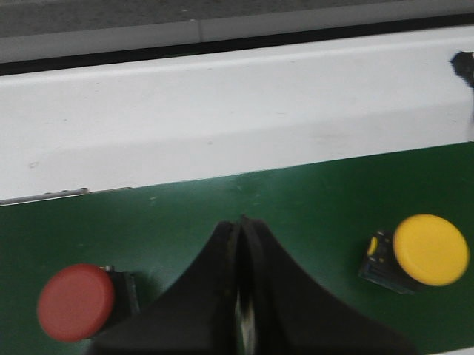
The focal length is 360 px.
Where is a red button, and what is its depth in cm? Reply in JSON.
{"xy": [76, 299], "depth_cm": 19.2}
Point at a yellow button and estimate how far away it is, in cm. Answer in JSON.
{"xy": [430, 248], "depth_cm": 20.4}
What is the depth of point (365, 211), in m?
0.277
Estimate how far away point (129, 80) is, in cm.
41.1
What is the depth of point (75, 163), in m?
0.368
